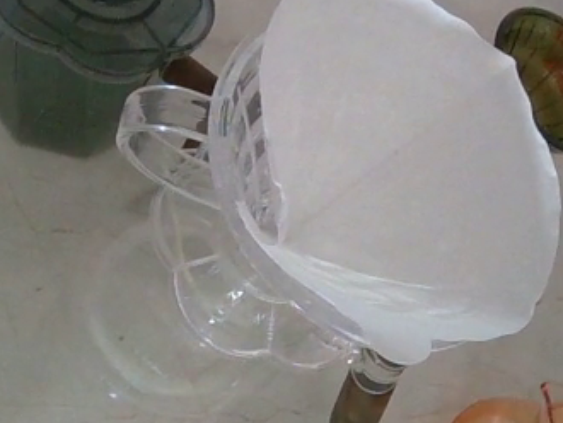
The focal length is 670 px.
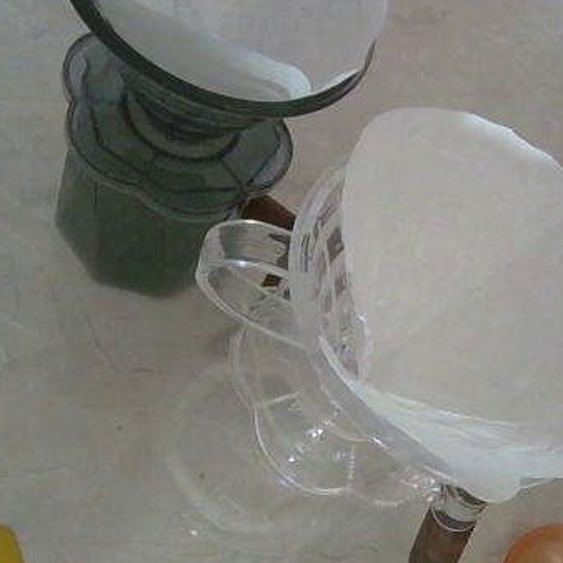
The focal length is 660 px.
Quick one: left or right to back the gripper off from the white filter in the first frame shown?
Left.

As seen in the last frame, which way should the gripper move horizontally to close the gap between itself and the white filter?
Right.

